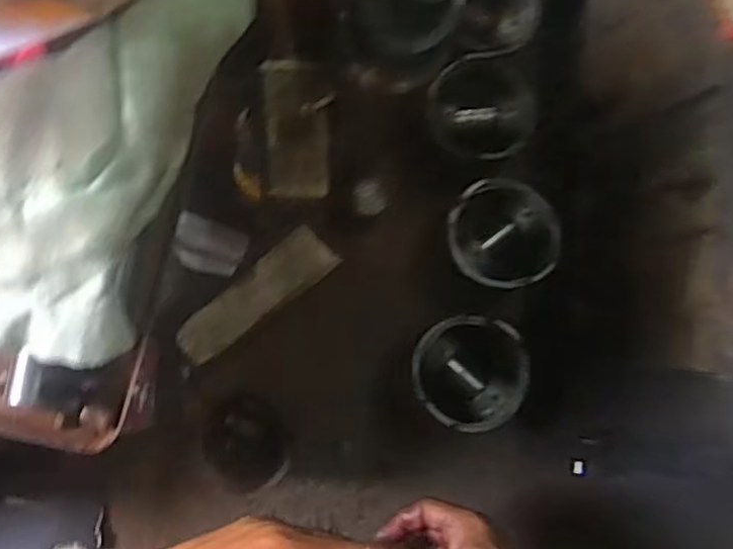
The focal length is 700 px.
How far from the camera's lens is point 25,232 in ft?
0.716

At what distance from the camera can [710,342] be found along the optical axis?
49.8cm

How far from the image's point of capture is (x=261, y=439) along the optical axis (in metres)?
0.563

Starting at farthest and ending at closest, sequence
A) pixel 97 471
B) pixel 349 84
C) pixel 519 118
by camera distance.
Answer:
pixel 519 118
pixel 97 471
pixel 349 84

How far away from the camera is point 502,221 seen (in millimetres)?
656

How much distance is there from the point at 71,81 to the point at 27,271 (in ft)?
0.221

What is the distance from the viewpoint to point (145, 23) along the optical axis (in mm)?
239

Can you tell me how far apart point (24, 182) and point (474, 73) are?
1.733 ft

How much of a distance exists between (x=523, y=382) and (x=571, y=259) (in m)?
0.123

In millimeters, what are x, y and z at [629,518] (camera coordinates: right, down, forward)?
(221, 211, 641)

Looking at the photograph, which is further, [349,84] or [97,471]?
[97,471]

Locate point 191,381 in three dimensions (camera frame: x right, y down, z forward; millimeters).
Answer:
(-161, 98, 616)

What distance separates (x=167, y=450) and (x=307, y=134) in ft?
1.028

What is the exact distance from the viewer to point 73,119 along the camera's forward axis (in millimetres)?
225

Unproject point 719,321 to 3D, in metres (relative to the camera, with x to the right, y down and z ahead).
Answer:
(0.222, 0.031, 0.492)

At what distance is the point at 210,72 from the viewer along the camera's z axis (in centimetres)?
26.8

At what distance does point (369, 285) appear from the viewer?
26.28 inches

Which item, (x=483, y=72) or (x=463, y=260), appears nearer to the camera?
(x=463, y=260)

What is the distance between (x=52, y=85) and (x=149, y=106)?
0.113 feet

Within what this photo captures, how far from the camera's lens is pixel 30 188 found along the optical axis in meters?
0.222

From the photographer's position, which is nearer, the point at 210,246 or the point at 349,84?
the point at 349,84

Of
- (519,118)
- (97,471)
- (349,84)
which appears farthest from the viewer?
(519,118)

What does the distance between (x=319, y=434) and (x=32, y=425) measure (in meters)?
0.413
